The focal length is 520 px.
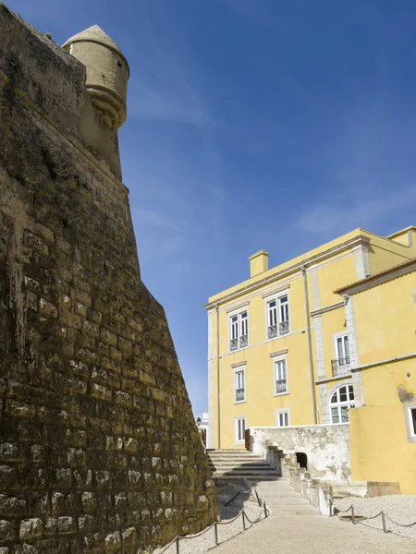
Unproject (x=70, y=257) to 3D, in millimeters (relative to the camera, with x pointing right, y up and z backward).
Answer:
(-1577, 228, -6023)

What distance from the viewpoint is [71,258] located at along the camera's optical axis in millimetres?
6039

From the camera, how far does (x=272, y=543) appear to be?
292 inches

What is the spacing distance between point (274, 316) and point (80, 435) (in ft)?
64.1

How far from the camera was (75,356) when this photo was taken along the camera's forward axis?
555 centimetres

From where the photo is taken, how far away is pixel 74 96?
289 inches

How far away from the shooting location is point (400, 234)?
78.0ft

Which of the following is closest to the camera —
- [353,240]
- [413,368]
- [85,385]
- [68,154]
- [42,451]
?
[42,451]

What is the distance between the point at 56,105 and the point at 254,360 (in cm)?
1938

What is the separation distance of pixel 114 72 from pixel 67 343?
15.2 feet

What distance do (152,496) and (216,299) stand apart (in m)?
21.7

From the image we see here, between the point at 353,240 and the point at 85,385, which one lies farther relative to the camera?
the point at 353,240

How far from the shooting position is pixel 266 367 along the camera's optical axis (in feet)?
78.4

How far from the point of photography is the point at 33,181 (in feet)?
18.9

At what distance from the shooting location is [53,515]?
4.65 meters

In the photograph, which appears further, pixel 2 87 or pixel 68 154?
pixel 68 154

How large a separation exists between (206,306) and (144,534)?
2254cm

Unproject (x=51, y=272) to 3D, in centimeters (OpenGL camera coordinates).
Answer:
(-166, 4, -557)

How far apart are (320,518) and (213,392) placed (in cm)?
1731

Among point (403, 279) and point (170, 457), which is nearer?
point (170, 457)

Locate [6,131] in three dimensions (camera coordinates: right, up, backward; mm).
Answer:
(-2146, 1547, -5570)

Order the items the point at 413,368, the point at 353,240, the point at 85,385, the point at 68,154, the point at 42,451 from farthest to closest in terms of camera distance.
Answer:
1. the point at 353,240
2. the point at 413,368
3. the point at 68,154
4. the point at 85,385
5. the point at 42,451

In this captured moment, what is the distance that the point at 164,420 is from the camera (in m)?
7.08
